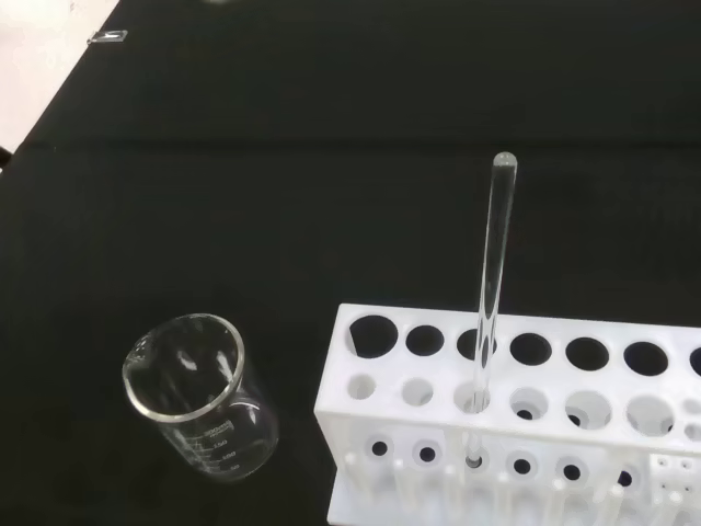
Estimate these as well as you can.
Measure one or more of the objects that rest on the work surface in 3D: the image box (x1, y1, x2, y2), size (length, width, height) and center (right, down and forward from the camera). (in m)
- glass beaker: [123, 313, 278, 481]; [0.070, 0.066, 0.096]; [-0.087, 0.086, 0.414] m

